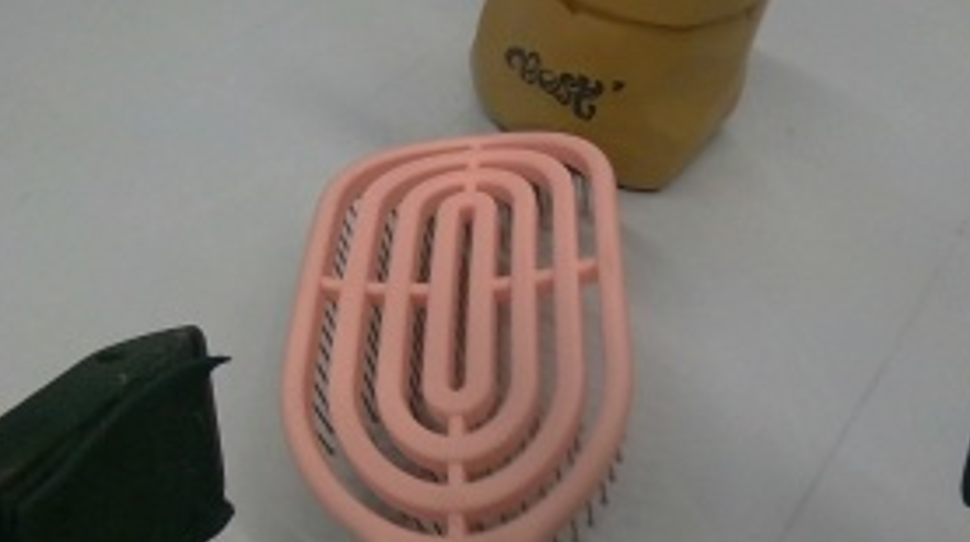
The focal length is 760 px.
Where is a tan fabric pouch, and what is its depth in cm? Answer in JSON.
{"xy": [628, 33], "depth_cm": 19.2}
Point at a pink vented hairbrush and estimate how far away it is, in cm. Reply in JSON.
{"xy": [460, 333], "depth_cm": 17.0}
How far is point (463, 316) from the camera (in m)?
0.172
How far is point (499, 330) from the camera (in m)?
0.167
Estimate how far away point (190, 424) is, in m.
0.080
